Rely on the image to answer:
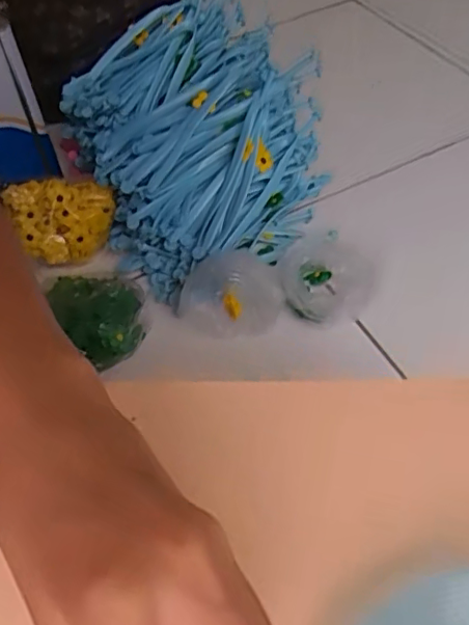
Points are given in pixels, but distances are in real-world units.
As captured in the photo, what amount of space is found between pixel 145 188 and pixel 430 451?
38.9 centimetres

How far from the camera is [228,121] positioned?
581mm

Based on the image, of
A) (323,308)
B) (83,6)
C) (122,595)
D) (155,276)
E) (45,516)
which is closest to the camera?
(122,595)

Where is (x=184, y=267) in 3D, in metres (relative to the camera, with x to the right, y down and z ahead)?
(-0.052, -0.047, 0.611)

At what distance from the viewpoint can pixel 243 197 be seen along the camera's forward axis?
0.615 metres

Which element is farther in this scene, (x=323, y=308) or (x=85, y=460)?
(x=323, y=308)

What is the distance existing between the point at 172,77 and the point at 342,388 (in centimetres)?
46.5

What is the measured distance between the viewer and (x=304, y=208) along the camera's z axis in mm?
667

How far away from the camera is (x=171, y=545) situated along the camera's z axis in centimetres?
17.0

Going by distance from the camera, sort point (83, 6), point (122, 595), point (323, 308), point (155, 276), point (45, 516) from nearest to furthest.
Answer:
1. point (122, 595)
2. point (45, 516)
3. point (323, 308)
4. point (155, 276)
5. point (83, 6)

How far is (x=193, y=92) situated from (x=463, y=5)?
686 mm

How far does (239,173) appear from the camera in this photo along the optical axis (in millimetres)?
603

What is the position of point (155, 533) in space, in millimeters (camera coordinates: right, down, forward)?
(-23, 63, 172)

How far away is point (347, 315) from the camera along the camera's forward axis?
0.579 m

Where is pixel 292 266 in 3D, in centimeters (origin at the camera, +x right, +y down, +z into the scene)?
(5.7, -4.6, 58.4)

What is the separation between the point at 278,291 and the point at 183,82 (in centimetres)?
25.3

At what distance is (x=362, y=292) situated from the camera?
0.569 m

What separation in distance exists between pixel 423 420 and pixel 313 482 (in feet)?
0.203

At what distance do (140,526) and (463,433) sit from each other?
6.59 inches

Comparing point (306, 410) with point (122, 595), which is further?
point (306, 410)

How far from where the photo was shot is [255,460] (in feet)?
0.991

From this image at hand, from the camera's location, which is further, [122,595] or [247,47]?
[247,47]

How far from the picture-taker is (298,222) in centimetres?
66.9
